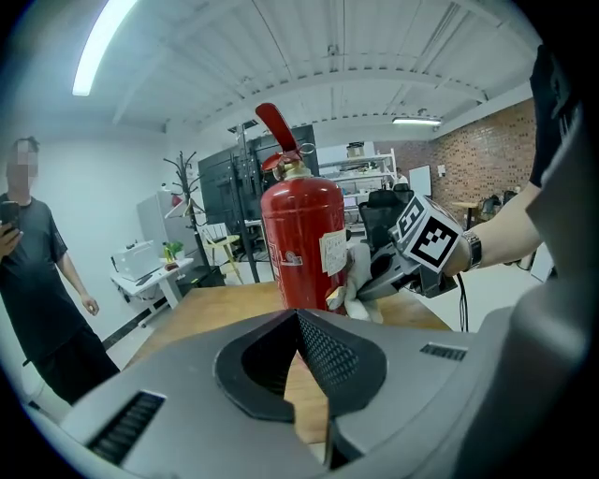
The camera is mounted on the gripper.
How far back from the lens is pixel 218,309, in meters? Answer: approx. 0.5 m
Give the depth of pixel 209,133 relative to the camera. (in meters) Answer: approx. 2.2 m
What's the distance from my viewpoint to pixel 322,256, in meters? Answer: approx. 0.2 m
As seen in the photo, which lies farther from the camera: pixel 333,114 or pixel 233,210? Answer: pixel 333,114
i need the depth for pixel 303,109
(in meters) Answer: approx. 2.3 m
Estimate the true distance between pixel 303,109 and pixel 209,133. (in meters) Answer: approx. 1.9 m
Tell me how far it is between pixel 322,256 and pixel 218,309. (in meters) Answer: approx. 0.6 m
